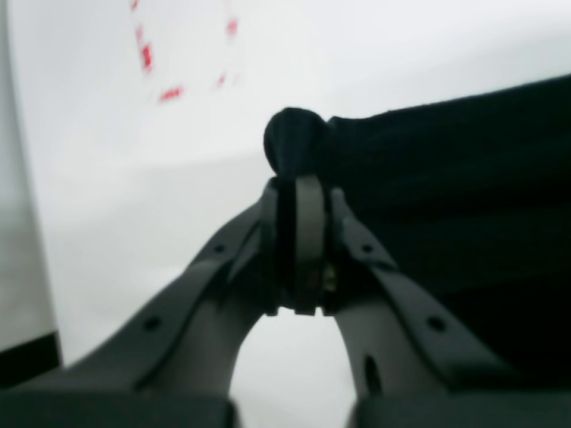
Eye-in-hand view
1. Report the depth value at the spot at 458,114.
About 17.0 cm
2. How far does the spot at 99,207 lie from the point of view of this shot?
About 28.5 cm
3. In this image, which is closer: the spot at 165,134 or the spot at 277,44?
The spot at 277,44
